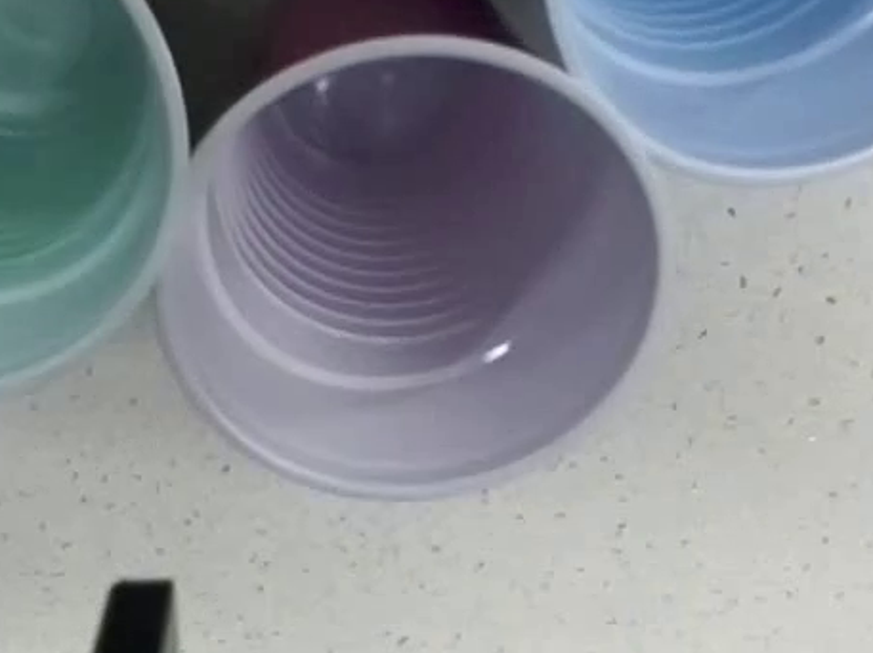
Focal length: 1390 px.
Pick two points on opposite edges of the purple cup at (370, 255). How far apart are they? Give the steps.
True size ≈ 8.9 cm
Endpoints: (180, 216), (654, 314)
Size in pixels = √((654 − 180)² + (314 − 216)²) = 484 px
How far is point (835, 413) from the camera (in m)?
0.420
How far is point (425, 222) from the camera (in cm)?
33.2
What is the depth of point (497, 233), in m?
0.309
